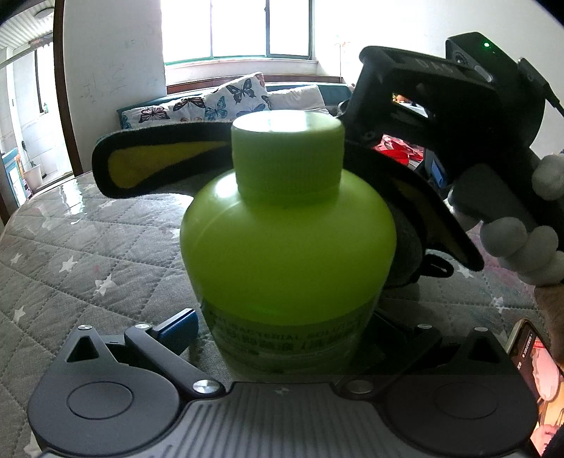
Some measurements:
Could you tell me how far apart the point at column 279, row 160 and the quilted star-print table cover at column 71, row 254 really are?
A: 25 cm
B: 12 cm
A
how far away is the quilted star-print table cover at column 71, row 254 from the camera in this shot
A: 20 cm
B: 40 cm
C: 160 cm
D: 80 cm
A
What distance separates the cap at column 287, row 155 from the camera?
A: 3 cm
B: 6 cm
B
Tell me if the green bottle at column 287, row 226 is beyond 3 cm from the camera.
A: No
B: Yes
B
